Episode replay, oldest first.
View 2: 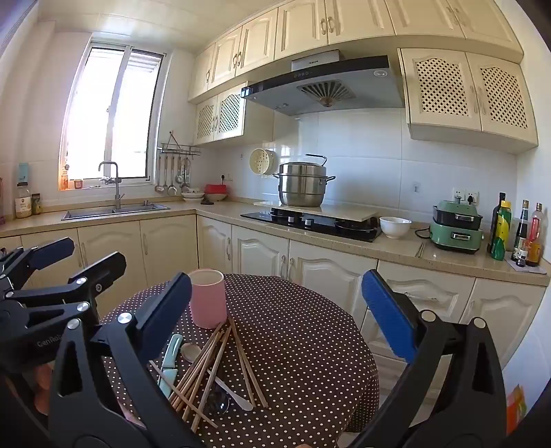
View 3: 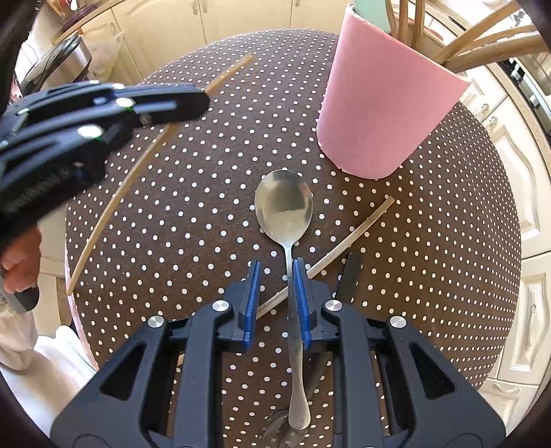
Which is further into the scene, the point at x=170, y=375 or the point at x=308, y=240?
the point at x=308, y=240
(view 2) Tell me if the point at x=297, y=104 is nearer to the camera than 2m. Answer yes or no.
yes
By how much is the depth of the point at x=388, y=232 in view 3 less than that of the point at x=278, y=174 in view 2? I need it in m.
1.08m
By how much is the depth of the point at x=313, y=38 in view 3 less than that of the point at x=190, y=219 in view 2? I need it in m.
1.17m
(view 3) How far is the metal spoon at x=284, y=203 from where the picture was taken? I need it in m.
0.15m
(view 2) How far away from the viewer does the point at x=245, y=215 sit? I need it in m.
1.23m
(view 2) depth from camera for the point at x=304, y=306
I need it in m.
0.49m
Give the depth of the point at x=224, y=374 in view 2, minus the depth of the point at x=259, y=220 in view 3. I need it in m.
0.11m
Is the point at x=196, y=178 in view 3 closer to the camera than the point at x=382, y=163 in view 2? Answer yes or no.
yes
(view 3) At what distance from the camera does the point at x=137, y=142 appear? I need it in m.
0.17m
